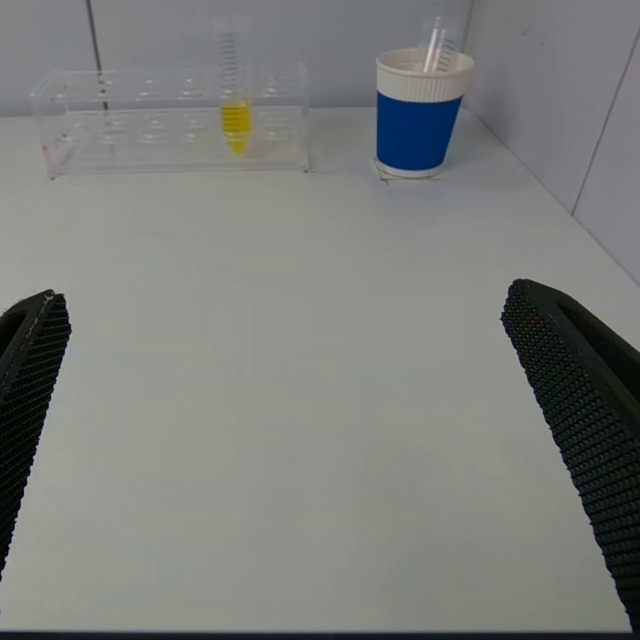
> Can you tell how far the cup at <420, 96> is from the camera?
45.1 cm.
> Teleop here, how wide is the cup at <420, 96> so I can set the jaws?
6.3 cm.
